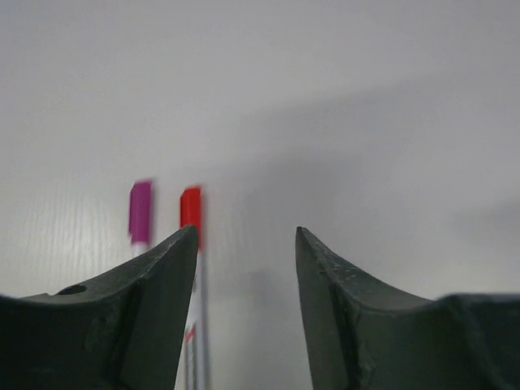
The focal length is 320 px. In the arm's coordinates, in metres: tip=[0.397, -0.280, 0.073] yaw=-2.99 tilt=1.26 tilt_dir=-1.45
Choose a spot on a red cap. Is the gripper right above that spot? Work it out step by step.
Red cap: pixel (192, 197)
Going straight down, the gripper lands at: (254, 261)
Offset right in the image: about -0.041 m
Offset up in the image: about 0.040 m
Image right, in the arm's axes = (cos(yaw), sin(yaw)) = (cos(-2.99), sin(-2.99)) = (-0.989, -0.151)
Image up, in the arm's axes = (-sin(yaw), cos(yaw)) = (0.151, -0.989)
Move = offset right * image right + offset up * image up = -0.041 * (-0.989, -0.151) + 0.040 * (0.151, -0.989) = (0.047, -0.033) m
Target = tip + move = (0.397, -0.280) + (0.047, -0.033) = (0.444, -0.313) m
Distance to move = sqrt(0.047^2 + (-0.033)^2) = 0.057 m
Lined up (within 0.02 m)? 0.057 >= 0.02, so no
